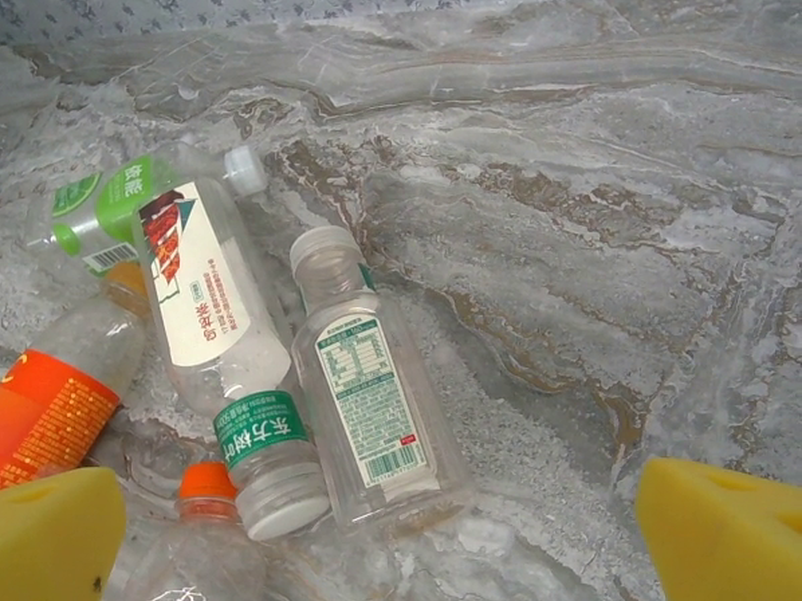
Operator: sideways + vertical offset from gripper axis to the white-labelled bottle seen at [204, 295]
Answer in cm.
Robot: Left: 8.6 cm, then down: 4.3 cm
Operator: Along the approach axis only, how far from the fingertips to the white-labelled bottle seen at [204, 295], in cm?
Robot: 16.9 cm
